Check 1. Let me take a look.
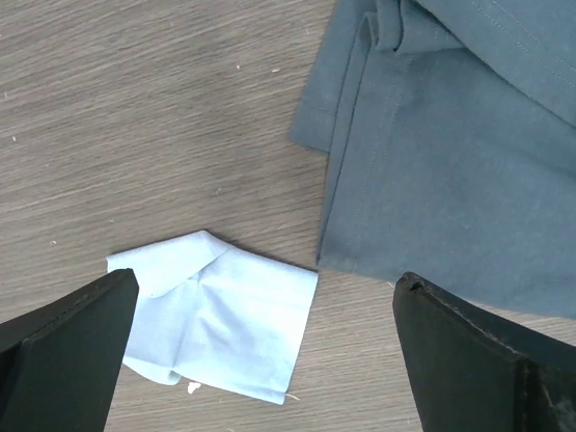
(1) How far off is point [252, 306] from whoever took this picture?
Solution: The camera is 27.1 centimeters from point [252, 306].
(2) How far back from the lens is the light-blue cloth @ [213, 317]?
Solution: 27.1 centimeters from the camera.
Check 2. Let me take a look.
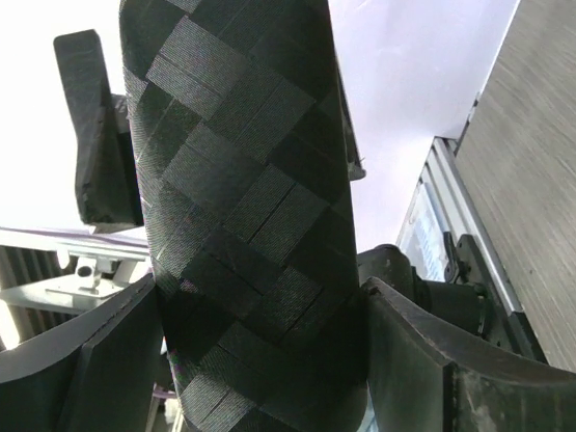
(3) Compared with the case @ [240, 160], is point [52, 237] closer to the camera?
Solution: no
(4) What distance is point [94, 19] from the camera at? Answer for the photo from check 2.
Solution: That's 60.1 centimeters.
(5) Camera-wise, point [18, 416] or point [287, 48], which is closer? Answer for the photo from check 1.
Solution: Point [18, 416] is in front.
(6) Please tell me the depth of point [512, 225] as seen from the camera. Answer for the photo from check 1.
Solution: 23.6 centimeters from the camera.
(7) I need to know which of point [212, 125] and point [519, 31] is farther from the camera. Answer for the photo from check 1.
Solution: Point [212, 125] is further away.
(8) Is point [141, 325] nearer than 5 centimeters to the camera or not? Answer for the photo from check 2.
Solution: no
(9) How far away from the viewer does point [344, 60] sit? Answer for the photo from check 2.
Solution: Approximately 61.8 centimeters.
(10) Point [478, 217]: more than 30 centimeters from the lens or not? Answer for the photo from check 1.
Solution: no
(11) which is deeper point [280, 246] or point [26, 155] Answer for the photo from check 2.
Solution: Probably point [26, 155].
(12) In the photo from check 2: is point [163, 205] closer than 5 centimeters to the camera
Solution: no
